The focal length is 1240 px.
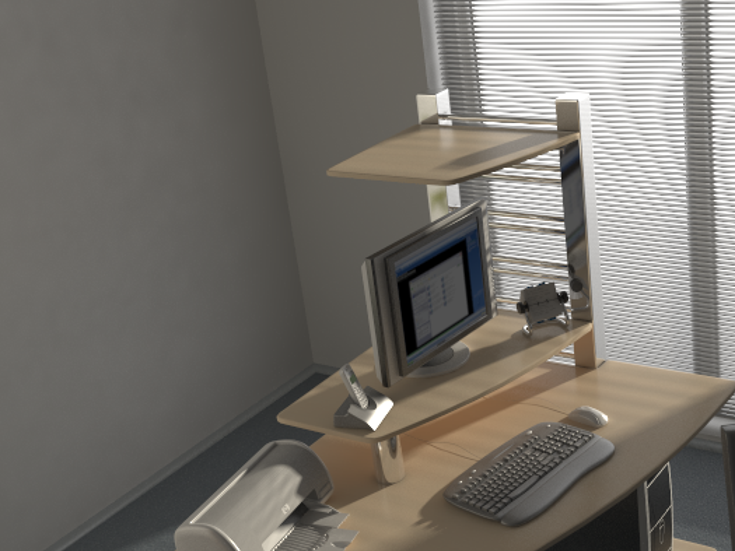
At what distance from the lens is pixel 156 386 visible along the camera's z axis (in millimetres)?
4884

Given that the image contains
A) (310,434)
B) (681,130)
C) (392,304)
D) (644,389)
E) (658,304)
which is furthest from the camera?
(310,434)

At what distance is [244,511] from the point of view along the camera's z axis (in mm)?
2970

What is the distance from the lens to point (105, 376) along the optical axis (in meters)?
4.66

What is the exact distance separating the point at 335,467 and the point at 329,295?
2131mm

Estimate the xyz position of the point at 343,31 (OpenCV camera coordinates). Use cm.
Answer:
(-9, -96, 489)

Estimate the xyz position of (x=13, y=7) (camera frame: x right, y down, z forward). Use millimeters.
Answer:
(-1175, -889, 4136)

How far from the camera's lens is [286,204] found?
5.41 m

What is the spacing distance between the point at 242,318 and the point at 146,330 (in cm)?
56

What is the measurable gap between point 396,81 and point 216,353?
1343 millimetres

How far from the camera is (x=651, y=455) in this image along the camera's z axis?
324 centimetres

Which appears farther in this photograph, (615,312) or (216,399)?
(216,399)

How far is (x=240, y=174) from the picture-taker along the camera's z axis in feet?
16.9

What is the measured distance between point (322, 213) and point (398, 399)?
2053 millimetres

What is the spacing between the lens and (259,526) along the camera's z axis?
2.97 m

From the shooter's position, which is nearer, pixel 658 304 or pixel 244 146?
pixel 658 304

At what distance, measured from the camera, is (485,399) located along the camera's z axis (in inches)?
144

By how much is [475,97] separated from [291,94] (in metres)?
0.81

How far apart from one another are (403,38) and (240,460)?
1.79 meters

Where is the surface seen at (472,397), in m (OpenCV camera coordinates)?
(0.28, 0.33, 3.33)

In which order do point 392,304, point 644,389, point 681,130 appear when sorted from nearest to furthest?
point 392,304, point 644,389, point 681,130

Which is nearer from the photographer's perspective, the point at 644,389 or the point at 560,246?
the point at 644,389

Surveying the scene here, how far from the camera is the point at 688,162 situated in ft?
14.2
